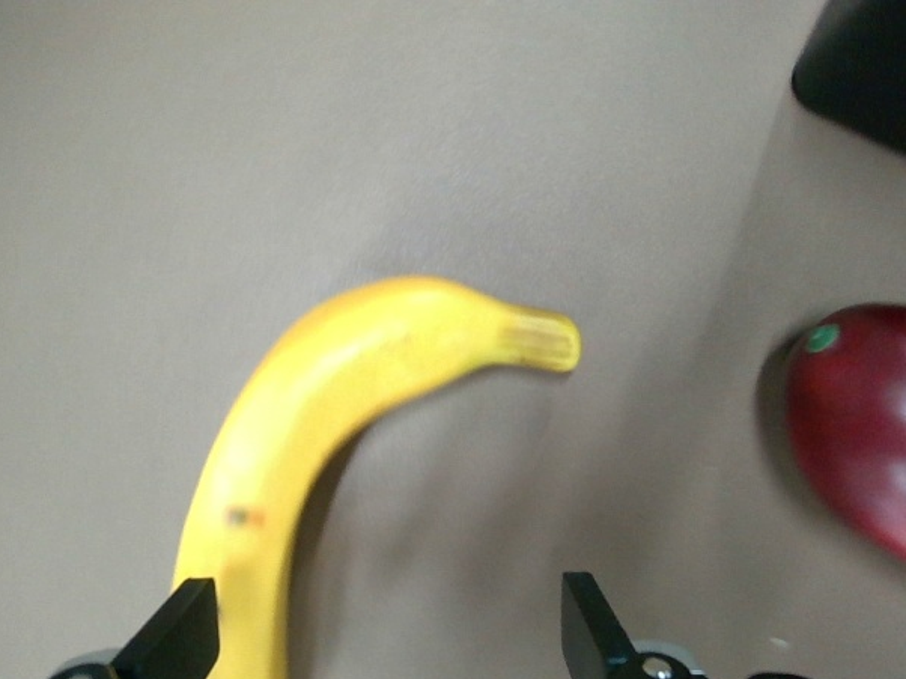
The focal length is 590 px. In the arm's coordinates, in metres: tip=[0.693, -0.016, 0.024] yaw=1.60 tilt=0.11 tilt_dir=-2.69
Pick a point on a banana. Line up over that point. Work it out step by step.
Banana: pixel (392, 339)
Spot straight below the gripper: (402, 555)
Error right in the image ≈ 0.001 m
Error up in the image ≈ 0.070 m
Image right, in the arm's axes = (cos(yaw), sin(yaw)) = (cos(1.60), sin(1.60)) = (-0.029, 1.000)
Image up, in the arm's axes = (-sin(yaw), cos(yaw)) = (-1.000, -0.029)
Move = error right · image right + error up · image up = 0.001 · (-0.029, 1.000) + 0.070 · (-1.000, -0.029) = (-0.070, -0.001) m
Goal = tip + move = (0.693, -0.016) + (-0.070, -0.001) = (0.623, -0.017) m
Distance to move = √((-0.070)² + (-0.001)²) = 0.070 m
Lined up before moving (within 0.02 m)? 0.070 ≥ 0.02, so no
